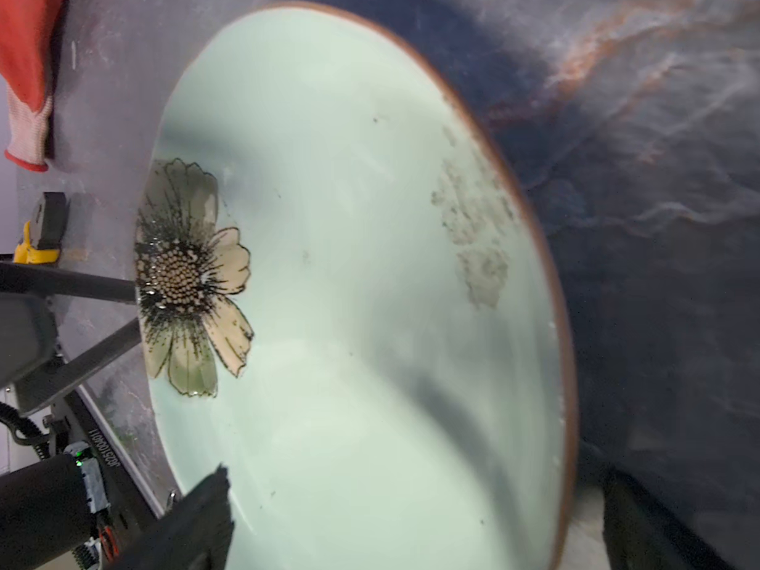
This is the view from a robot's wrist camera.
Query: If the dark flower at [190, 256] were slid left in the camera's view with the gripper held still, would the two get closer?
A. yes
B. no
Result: B. no
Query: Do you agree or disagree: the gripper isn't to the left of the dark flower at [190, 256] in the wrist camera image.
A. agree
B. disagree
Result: A. agree
